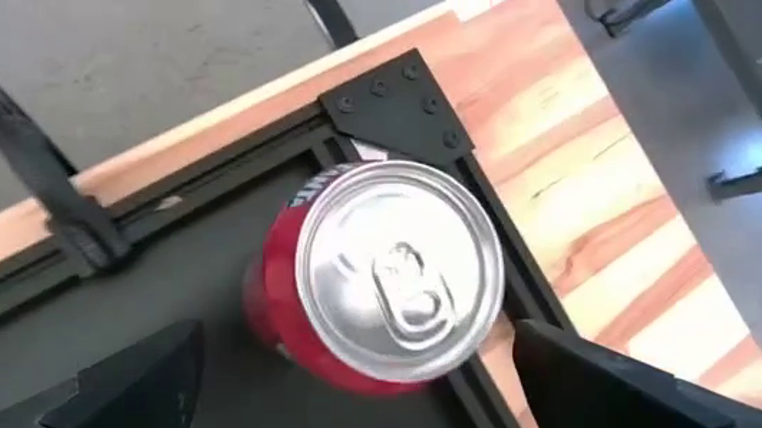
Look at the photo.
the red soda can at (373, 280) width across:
0.06 m
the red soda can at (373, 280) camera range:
0.11 m
